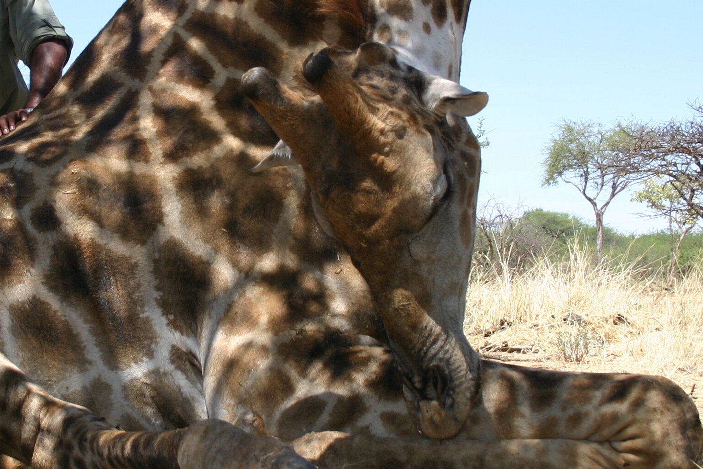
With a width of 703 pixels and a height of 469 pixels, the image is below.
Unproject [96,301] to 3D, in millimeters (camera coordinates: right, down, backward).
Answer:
(-910, 244, -3935)

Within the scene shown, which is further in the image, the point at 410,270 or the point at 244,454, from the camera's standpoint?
the point at 410,270

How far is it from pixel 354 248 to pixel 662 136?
54.5 ft

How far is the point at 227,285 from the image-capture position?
155 inches

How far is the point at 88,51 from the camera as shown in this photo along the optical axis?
14.5 ft

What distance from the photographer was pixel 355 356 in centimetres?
377

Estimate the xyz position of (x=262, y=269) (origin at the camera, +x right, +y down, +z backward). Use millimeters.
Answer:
(-312, 124, -3926)

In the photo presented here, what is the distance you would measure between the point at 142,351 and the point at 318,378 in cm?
66

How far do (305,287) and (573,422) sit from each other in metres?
0.97

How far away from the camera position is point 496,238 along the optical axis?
50.6 feet

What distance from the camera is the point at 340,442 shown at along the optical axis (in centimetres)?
360

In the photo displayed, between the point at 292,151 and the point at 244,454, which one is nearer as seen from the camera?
the point at 244,454

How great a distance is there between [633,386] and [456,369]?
553 mm

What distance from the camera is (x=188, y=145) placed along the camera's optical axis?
406 cm

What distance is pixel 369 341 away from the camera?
3874 mm

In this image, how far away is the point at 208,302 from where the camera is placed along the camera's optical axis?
3.96 metres

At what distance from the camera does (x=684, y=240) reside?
29.2m

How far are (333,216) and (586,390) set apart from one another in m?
0.98

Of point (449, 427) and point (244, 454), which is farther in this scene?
point (449, 427)

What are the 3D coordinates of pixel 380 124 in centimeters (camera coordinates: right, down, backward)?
(9, -33, -336)

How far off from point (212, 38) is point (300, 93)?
900mm
